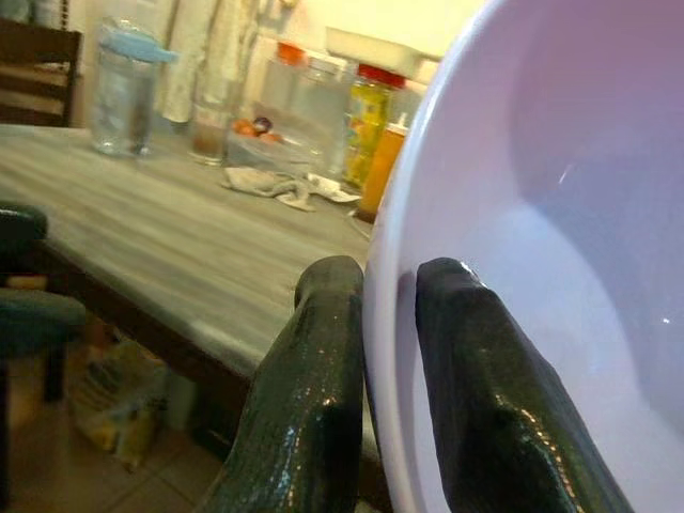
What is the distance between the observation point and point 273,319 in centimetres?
39.0

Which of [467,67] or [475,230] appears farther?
[475,230]

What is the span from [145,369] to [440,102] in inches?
38.16

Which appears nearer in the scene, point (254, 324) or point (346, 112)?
point (254, 324)

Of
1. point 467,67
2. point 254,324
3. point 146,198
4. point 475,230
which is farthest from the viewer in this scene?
point 146,198

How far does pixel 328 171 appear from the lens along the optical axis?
967mm

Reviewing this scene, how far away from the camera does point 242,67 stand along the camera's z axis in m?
1.003

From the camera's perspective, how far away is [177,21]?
3.288 feet

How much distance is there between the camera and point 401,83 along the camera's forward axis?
32.78 inches

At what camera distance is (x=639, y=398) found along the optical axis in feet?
0.415

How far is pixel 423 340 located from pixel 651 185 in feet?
0.324

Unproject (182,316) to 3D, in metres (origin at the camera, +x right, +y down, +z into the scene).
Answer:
(-0.131, 0.053, 0.353)

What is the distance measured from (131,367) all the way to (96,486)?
0.861 feet

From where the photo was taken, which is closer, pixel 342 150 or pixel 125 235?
pixel 125 235

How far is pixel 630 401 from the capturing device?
0.126 metres

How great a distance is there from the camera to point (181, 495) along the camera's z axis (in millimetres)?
943

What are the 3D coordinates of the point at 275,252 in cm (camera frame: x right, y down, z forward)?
(-8.3, 0.1, 53.4)

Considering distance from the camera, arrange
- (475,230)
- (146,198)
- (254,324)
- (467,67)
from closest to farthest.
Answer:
(467,67)
(475,230)
(254,324)
(146,198)

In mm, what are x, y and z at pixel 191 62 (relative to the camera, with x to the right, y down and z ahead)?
(-351, -441, 1006)

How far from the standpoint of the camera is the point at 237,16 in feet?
3.089

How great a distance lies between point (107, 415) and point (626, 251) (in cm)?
106.2

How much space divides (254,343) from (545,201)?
0.892 ft

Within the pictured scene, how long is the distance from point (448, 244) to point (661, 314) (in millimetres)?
77
